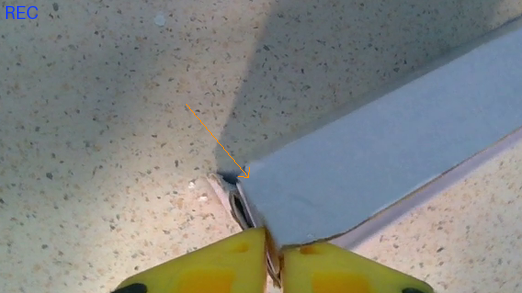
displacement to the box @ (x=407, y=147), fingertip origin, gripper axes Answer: Right by 0.040 metres, up by 0.016 metres, forward by 0.026 metres.
